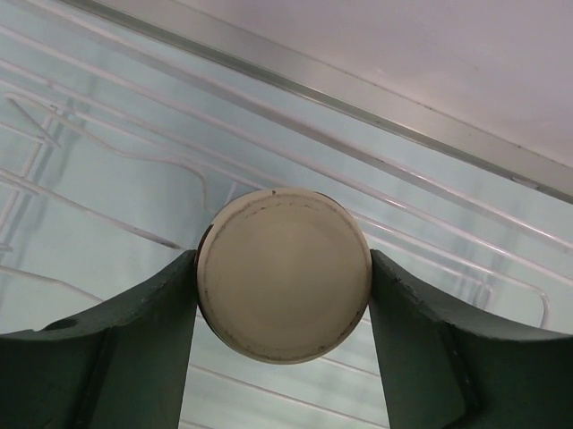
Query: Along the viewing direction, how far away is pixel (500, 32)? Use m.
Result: 0.174 m, roughly.
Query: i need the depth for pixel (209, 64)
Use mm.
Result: Close to 219 mm.
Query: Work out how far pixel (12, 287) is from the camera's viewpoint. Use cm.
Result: Roughly 20.4 cm.
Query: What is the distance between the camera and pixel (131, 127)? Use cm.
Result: That's 21.2 cm.
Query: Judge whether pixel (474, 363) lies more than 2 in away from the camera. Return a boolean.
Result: True
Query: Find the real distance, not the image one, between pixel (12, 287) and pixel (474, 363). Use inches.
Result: The distance is about 9.6 in.
